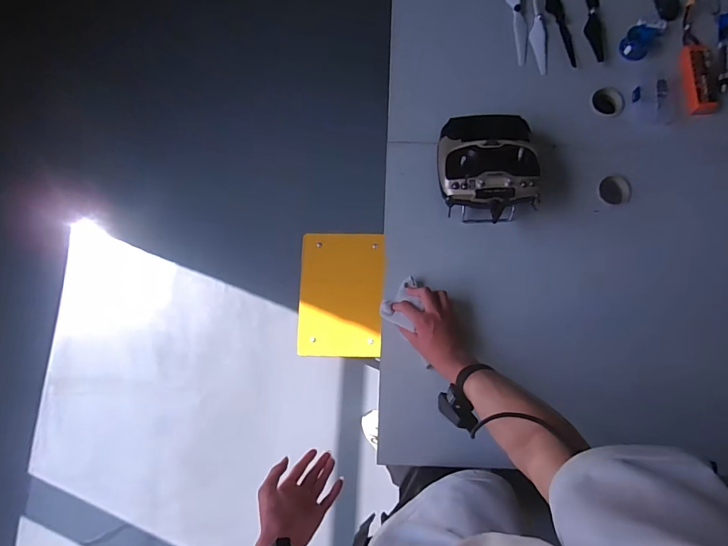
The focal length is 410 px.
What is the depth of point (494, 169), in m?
0.69
